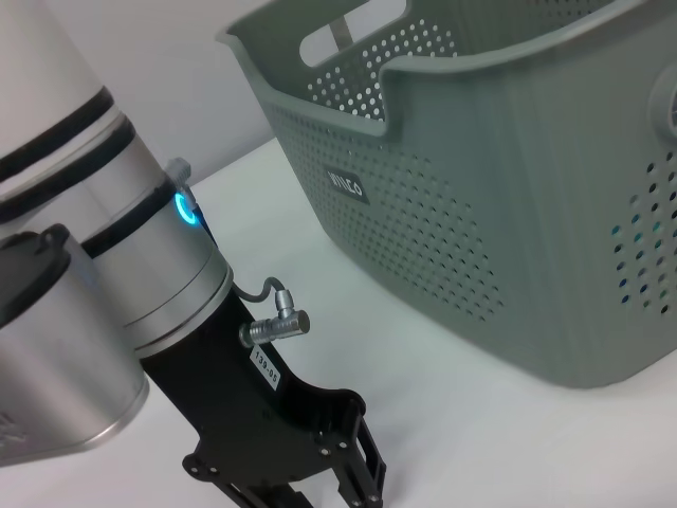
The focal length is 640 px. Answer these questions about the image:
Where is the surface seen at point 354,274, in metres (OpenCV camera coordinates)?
(0.008, 0.014, 0.515)

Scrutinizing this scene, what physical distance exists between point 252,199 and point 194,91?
0.622ft

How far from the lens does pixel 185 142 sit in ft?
2.716

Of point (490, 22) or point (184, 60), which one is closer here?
point (490, 22)

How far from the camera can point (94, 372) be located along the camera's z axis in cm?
18.9

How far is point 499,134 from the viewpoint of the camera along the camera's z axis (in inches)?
9.87

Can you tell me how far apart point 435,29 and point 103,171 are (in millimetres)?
449

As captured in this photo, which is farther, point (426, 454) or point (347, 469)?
point (426, 454)

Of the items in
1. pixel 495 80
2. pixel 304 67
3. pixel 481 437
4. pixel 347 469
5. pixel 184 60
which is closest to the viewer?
pixel 495 80

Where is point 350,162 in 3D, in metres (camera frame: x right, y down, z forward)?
(0.004, -0.056, 0.378)

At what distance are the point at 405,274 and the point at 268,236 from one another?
0.249 m

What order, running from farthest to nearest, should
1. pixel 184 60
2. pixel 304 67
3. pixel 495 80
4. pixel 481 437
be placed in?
pixel 184 60, pixel 304 67, pixel 481 437, pixel 495 80

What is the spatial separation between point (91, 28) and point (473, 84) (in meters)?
0.625

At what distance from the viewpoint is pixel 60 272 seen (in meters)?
0.182

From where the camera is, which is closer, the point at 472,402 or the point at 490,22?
the point at 472,402

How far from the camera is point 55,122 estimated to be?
195 mm

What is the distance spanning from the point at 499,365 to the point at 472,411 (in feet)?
0.116

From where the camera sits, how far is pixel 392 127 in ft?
0.976

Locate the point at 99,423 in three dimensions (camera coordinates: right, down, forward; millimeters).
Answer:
(-73, 49, 192)

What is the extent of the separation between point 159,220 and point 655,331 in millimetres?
245

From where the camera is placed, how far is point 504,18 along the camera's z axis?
563 mm

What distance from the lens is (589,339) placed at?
12.28 inches

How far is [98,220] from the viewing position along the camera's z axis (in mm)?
210
